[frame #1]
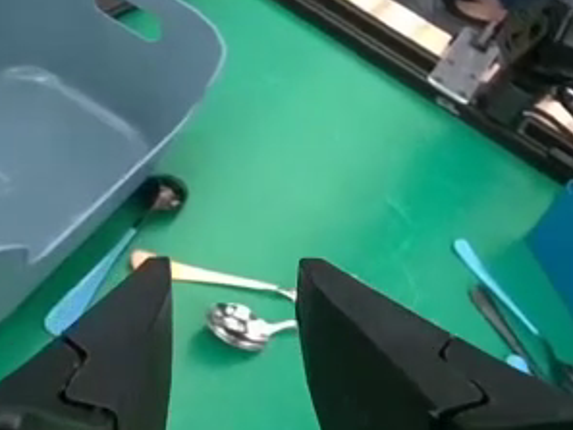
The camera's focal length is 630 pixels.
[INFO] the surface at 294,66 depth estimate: 656 millimetres
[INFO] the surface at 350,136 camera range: 616 millimetres
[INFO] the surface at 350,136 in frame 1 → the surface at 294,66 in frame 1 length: 103 millimetres
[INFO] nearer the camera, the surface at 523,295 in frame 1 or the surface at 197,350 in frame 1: the surface at 197,350 in frame 1
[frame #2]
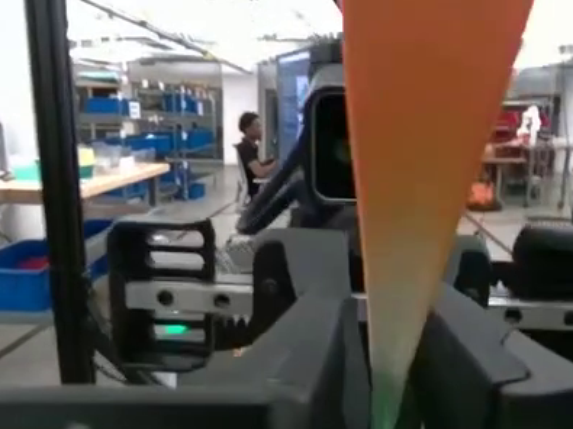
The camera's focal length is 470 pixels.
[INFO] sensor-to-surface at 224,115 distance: 5398 millimetres
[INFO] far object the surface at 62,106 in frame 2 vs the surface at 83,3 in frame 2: the surface at 83,3 in frame 2
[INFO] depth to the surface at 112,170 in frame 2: 2797 millimetres
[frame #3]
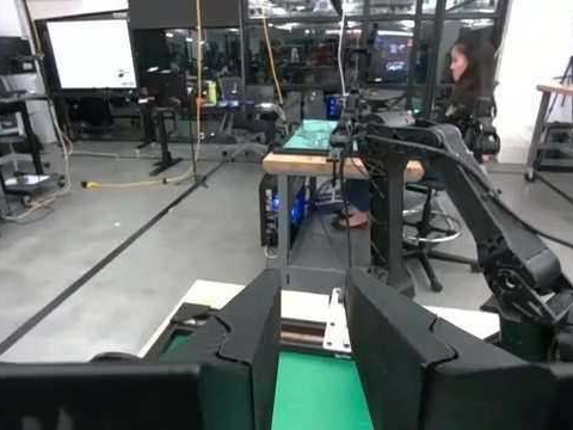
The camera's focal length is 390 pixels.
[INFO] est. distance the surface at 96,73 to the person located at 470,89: 4619 millimetres
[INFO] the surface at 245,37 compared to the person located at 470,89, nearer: the person located at 470,89
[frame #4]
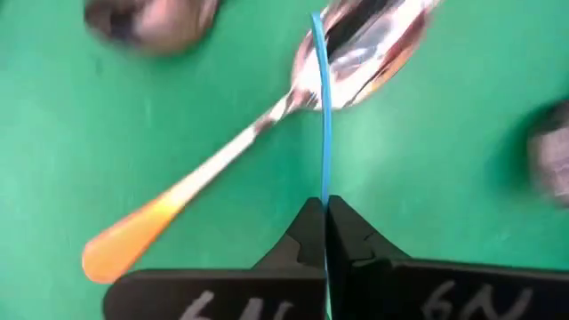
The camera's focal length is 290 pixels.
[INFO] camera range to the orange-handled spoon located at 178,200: 148 millimetres
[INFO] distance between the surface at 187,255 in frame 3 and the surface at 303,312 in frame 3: 2013 millimetres
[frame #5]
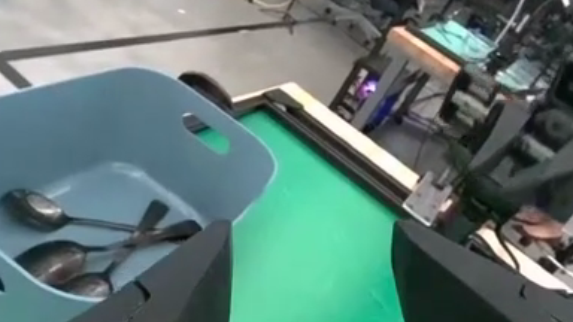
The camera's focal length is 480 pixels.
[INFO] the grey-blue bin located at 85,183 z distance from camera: 480 millimetres
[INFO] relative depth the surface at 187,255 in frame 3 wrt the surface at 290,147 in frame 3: 608 millimetres
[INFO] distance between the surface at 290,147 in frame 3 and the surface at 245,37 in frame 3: 3017 millimetres
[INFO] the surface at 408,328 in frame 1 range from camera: 82 millimetres
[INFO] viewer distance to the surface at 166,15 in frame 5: 3055 millimetres
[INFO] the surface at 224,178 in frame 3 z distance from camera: 4135 millimetres
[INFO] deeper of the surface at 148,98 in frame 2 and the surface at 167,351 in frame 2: the surface at 148,98 in frame 2
